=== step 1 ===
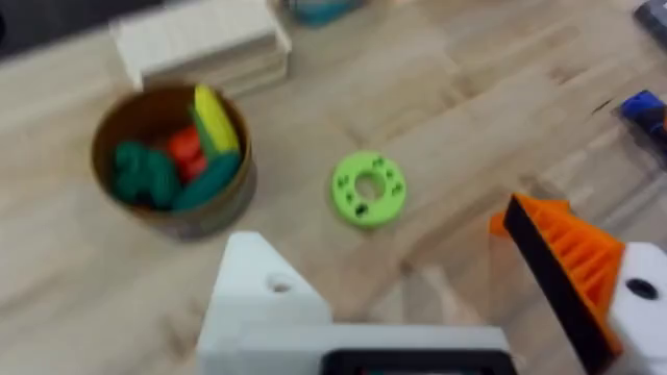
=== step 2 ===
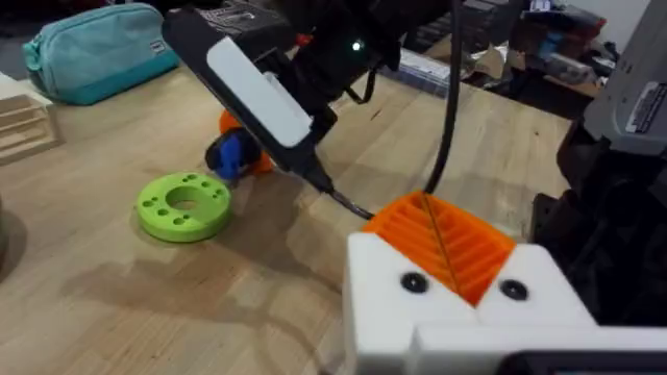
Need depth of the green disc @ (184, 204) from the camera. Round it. 39 cm
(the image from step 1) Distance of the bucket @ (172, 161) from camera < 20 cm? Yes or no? no
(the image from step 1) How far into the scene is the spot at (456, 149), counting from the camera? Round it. 50 cm
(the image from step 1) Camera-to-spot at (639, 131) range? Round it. 55 cm
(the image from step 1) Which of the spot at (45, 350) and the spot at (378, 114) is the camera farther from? the spot at (378, 114)
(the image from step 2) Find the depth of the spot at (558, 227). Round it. 40 cm
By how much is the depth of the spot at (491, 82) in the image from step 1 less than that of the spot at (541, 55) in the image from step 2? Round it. 112 cm
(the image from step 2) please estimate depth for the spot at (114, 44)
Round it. 53 cm
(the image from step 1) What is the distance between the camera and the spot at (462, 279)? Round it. 43 cm
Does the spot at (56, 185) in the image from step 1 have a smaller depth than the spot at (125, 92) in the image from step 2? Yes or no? yes
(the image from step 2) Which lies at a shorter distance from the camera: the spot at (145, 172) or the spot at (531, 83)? the spot at (145, 172)
